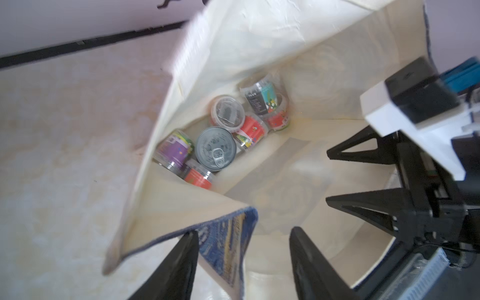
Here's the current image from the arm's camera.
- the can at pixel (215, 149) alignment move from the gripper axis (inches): 1.8 to the left, 2.2 down
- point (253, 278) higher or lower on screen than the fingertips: lower
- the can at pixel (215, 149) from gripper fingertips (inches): 8.5
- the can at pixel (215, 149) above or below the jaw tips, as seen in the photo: above
